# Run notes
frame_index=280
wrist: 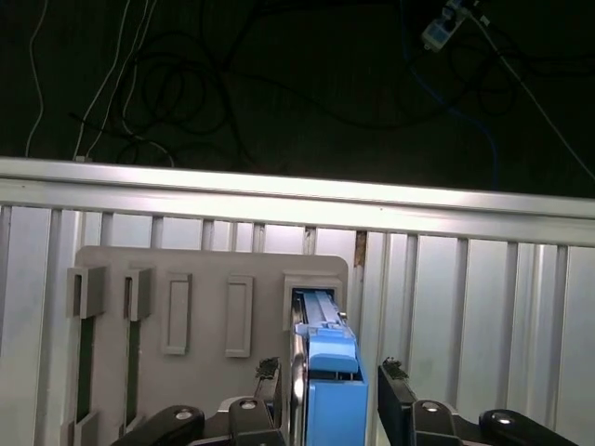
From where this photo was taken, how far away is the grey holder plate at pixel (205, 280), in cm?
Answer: 27.6 centimetres.
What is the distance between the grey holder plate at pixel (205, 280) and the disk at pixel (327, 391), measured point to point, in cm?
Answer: 17.0 centimetres.
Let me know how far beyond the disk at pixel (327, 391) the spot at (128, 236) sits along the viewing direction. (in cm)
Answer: 15.8 centimetres.
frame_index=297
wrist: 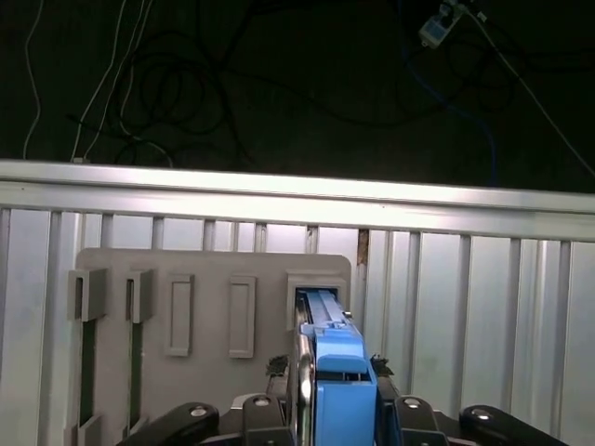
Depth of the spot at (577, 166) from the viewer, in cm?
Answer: 113.9 centimetres.
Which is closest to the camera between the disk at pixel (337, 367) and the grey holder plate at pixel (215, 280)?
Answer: The disk.
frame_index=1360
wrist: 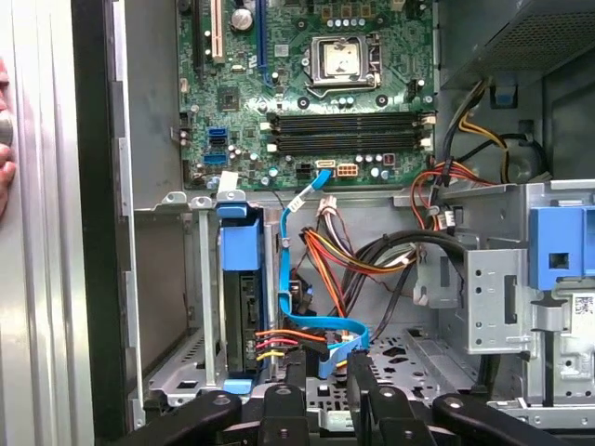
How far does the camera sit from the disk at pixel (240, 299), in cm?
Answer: 22.7 centimetres.
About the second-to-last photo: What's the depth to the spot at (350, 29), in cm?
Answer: 112.3 centimetres.
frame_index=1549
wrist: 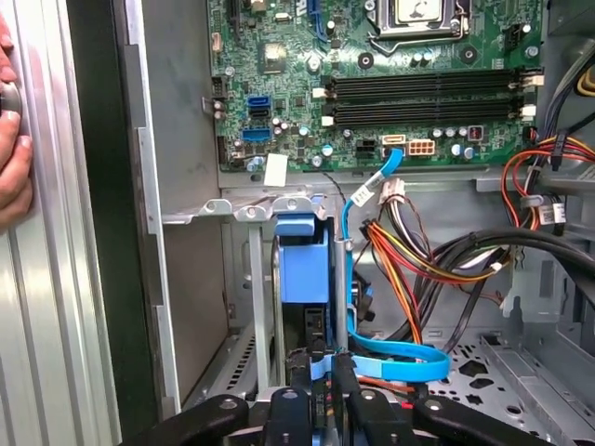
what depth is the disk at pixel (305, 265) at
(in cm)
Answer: 16.5 centimetres.
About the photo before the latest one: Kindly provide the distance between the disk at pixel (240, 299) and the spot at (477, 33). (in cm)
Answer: 26.7 centimetres.
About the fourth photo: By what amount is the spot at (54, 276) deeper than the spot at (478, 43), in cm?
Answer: 8.6 centimetres.
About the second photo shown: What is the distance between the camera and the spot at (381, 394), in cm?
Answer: 11.9 centimetres.
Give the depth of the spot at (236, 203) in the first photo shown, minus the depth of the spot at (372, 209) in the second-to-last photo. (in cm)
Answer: -8.4 centimetres.
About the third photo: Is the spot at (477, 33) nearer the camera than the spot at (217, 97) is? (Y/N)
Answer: Y.
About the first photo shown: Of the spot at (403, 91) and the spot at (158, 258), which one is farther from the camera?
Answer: The spot at (403, 91).
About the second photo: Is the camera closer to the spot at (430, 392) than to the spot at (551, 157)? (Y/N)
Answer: Y.
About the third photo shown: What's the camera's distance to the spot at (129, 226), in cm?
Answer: 21.3 centimetres.
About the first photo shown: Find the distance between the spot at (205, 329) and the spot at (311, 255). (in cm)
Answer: 9.7 centimetres.
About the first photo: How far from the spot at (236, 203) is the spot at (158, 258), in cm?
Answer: 7.2 centimetres.
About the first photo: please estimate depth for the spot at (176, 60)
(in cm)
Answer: 113.1 centimetres.
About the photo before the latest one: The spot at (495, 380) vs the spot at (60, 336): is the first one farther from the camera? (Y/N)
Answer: N.
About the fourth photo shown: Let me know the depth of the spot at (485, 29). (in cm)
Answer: 26.9 centimetres.
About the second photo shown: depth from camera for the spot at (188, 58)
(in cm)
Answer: 112.6 centimetres.
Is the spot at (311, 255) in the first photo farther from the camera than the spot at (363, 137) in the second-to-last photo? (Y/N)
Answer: N.
